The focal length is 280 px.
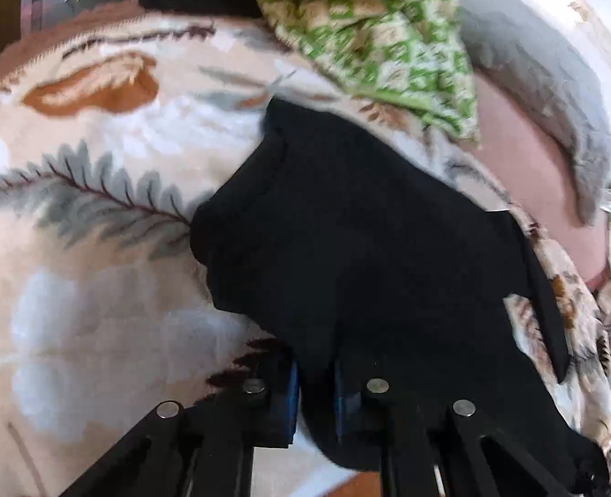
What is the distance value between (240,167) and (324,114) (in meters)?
0.10

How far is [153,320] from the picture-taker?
119mm

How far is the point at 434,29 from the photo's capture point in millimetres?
287

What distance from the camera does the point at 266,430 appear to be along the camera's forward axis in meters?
0.07

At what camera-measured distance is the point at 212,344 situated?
127 millimetres

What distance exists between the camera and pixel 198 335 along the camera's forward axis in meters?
0.13

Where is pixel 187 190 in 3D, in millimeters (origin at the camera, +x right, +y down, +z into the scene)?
(-73, -36, 161)

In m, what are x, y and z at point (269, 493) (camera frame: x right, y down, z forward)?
(-0.019, 0.118, 0.098)

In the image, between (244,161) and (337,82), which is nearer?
(244,161)

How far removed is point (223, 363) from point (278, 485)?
69 millimetres

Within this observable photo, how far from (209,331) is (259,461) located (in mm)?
70

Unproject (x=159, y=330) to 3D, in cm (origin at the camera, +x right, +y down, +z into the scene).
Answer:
(-7.0, 3.8, 11.8)

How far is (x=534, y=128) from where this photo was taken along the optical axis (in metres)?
0.38

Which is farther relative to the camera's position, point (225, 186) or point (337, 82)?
point (337, 82)

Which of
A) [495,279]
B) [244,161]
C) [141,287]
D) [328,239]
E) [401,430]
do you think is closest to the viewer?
[401,430]

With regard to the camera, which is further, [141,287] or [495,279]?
[495,279]

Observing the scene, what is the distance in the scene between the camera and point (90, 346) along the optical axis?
0.317ft

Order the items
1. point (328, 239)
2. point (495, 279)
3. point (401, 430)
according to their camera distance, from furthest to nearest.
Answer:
1. point (495, 279)
2. point (328, 239)
3. point (401, 430)

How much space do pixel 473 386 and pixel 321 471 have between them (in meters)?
0.12

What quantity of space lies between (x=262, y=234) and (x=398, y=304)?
0.09 m

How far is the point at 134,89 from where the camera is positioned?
17.8 centimetres

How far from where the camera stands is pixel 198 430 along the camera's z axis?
62mm

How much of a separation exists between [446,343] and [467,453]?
137 millimetres
